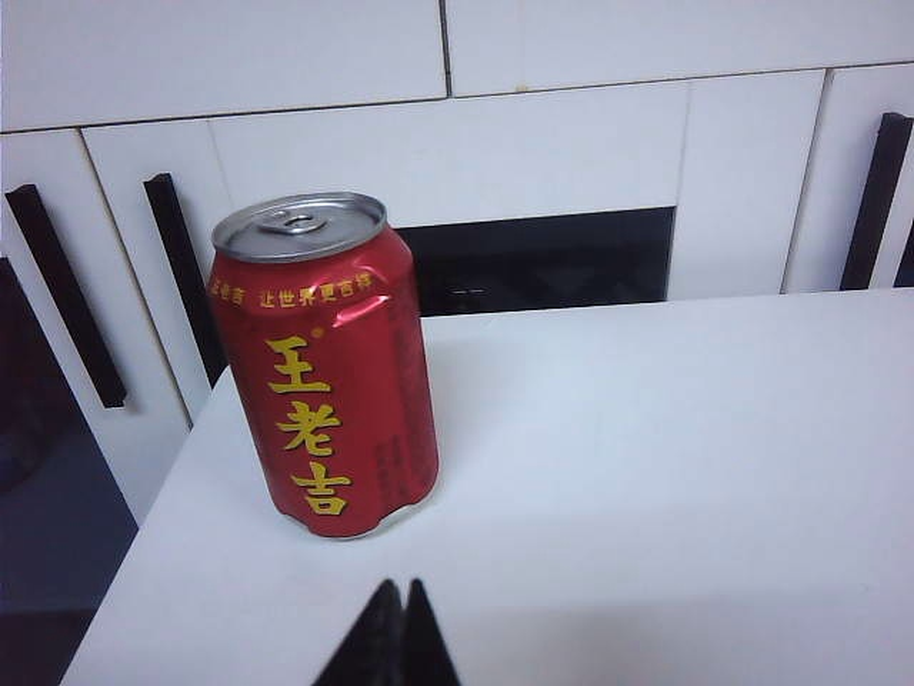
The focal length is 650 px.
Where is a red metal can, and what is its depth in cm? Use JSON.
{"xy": [326, 365], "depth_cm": 19.6}
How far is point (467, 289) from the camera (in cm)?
41.8
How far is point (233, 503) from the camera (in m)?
0.247
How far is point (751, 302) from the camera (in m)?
0.369
